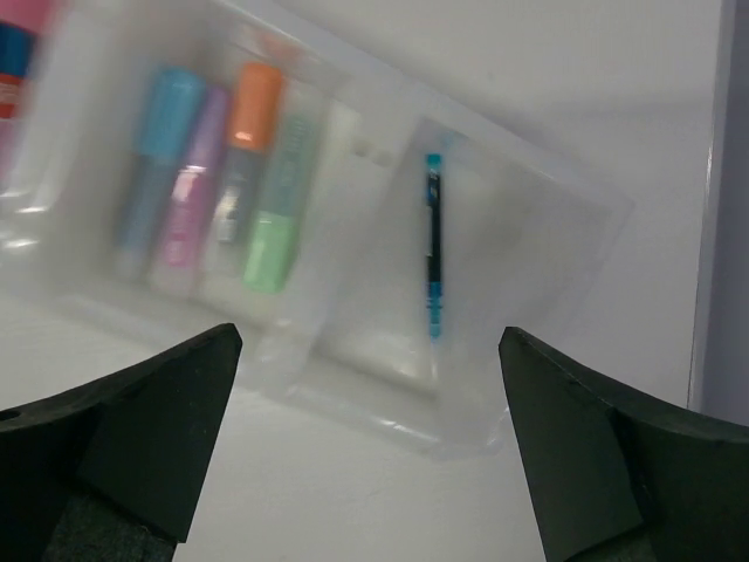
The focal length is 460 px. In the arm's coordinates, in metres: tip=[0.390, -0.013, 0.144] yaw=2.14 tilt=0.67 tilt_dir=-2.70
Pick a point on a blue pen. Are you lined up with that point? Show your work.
Blue pen: pixel (433, 158)
Where the gripper would land if lowered straight down: (355, 265)
Offset right in the image ≈ 0.046 m
Offset up in the image ≈ 0.062 m
Image right, in the arm's axes = (cos(yaw), sin(yaw)) = (cos(2.14), sin(2.14)) = (-0.539, 0.842)
Image up, in the arm's axes = (-sin(yaw), cos(yaw)) = (-0.842, -0.539)
Move = offset right · image right + offset up · image up = 0.046 · (-0.539, 0.842) + 0.062 · (-0.842, -0.539) = (-0.077, 0.005) m
Target = tip + move = (0.390, -0.013) + (-0.077, 0.005) = (0.313, -0.008) m
Distance to move = √((-0.077)² + 0.005²) = 0.077 m
Lined up (within 0.02 m)? 0.077 ≥ 0.02, so no
